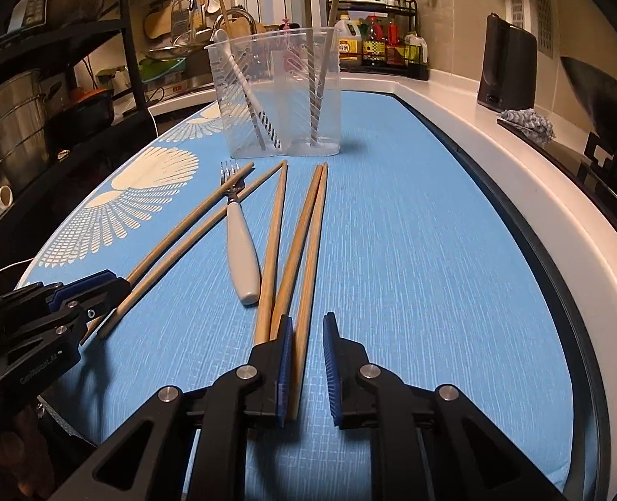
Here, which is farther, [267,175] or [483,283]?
[267,175]

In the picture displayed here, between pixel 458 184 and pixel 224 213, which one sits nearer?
pixel 224 213

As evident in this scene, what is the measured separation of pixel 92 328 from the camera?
122mm

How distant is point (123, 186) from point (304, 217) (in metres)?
0.262

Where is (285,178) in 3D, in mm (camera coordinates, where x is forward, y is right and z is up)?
(240, -22, 69)

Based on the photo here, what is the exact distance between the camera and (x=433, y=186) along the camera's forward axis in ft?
0.756

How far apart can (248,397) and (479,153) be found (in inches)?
12.28

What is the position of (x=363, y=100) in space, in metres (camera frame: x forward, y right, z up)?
(0.529, 0.130, 0.358)

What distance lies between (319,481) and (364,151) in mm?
315

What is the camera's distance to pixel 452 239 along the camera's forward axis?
172 mm

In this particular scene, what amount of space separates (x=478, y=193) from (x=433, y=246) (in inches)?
4.79

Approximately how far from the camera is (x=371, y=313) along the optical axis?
0.132 meters

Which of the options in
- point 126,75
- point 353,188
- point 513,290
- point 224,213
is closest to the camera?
point 513,290

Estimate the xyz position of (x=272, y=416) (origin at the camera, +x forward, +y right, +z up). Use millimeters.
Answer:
(60, -10, -45)

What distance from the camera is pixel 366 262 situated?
160 mm

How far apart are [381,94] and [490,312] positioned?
2.284 feet

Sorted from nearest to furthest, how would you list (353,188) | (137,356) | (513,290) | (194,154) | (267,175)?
(137,356) < (513,290) < (353,188) < (267,175) < (194,154)

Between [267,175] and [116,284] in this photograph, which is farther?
[267,175]

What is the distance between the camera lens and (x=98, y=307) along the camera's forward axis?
4.41 inches

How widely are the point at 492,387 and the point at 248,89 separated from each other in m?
0.334

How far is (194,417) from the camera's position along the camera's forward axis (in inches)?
2.29

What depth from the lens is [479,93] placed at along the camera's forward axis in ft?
1.452

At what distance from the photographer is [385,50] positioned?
0.805 metres
